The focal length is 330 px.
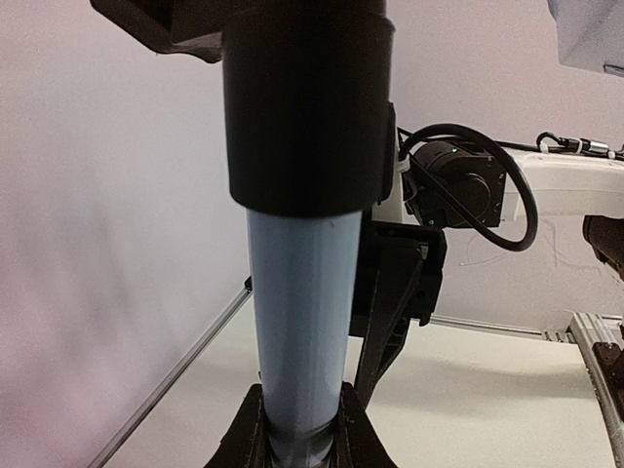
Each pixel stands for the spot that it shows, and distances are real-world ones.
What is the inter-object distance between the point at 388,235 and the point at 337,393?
117 millimetres

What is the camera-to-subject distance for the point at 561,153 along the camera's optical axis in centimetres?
23.4

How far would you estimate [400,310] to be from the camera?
0.142 meters

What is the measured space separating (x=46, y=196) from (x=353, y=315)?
0.311 metres

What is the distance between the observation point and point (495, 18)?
40.6 centimetres

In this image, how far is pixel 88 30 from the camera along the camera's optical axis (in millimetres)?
267

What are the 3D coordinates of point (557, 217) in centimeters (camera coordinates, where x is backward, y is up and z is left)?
(-49.2, 1.9, -47.5)

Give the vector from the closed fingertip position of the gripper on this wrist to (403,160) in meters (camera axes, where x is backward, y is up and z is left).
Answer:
(-0.112, 0.097, -0.065)

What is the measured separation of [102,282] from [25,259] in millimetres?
113

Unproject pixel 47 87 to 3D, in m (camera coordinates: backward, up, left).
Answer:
(-0.241, 0.141, 0.256)

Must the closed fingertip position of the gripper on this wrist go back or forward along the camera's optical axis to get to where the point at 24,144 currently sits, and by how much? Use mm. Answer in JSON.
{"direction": "forward", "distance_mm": 138}

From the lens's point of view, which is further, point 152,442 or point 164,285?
point 164,285

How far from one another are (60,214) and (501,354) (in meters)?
0.701

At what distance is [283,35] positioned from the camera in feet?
0.124

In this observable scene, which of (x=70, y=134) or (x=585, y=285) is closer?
(x=70, y=134)

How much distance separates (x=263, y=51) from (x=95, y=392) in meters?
0.459

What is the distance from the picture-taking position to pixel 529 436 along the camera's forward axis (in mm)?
337

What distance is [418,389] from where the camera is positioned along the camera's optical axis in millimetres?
453

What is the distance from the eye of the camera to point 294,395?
6.4cm

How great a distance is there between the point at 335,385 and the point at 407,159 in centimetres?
17.3

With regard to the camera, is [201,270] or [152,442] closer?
[152,442]

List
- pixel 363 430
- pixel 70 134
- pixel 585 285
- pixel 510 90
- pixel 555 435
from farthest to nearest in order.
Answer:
1. pixel 585 285
2. pixel 510 90
3. pixel 555 435
4. pixel 70 134
5. pixel 363 430

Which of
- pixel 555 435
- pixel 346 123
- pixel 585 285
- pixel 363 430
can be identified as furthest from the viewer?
pixel 585 285

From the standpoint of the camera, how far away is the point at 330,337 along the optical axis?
5.9 cm

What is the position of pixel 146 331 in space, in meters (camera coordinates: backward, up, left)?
(-0.432, -0.152, 0.229)

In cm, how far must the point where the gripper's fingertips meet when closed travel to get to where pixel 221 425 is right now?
39.3

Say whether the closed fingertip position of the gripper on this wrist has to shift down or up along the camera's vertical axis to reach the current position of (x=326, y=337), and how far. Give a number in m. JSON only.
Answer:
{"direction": "up", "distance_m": 0.033}
